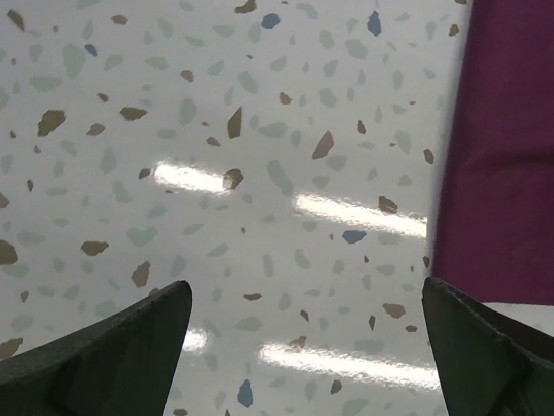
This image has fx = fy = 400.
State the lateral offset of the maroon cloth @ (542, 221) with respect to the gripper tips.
Right 20 cm.
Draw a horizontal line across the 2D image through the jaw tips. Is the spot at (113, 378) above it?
No.
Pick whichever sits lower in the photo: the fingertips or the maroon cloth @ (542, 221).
The fingertips.
